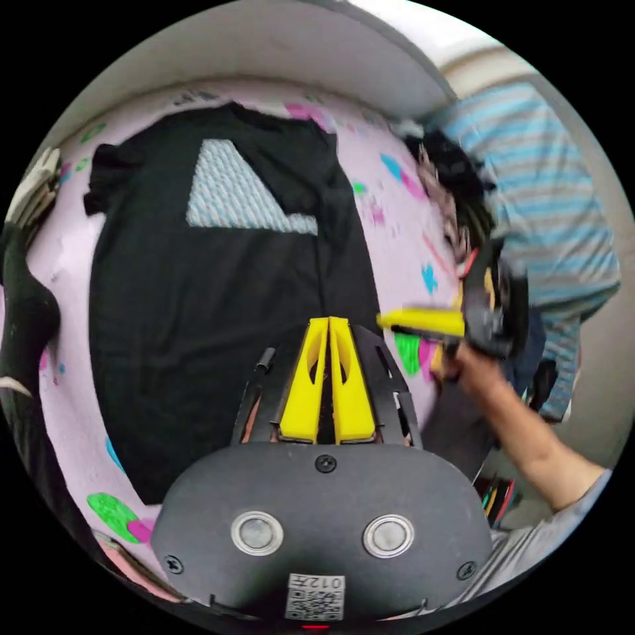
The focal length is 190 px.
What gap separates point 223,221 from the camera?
22.3 centimetres

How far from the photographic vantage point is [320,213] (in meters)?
0.301

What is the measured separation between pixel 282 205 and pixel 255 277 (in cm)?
13.6

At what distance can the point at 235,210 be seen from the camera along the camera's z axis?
0.232 m

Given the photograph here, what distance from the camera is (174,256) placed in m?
0.191

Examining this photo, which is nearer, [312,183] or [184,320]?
[184,320]

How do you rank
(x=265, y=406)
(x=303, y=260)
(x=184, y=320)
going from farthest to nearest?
(x=303, y=260), (x=184, y=320), (x=265, y=406)

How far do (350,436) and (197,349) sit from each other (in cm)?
21.1

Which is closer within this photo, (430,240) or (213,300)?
(213,300)

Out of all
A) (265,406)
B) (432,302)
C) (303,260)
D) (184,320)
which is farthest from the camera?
(432,302)

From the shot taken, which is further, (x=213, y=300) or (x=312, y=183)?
(x=312, y=183)

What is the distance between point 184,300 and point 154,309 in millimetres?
43

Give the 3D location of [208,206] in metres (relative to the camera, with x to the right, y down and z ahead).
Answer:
(-0.162, -0.171, 0.213)

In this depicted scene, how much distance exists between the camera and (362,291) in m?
0.316

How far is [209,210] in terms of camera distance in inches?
8.39

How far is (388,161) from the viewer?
0.486 meters

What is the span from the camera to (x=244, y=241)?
0.236m

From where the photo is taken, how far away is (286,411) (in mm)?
68

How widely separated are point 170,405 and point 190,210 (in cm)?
26.6

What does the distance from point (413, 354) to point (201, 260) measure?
435mm

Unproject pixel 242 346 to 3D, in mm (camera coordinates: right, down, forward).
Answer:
(-97, 31, 224)

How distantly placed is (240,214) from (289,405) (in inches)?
10.84

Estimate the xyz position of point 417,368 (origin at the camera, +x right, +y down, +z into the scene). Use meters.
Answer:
(0.230, 0.106, 0.389)
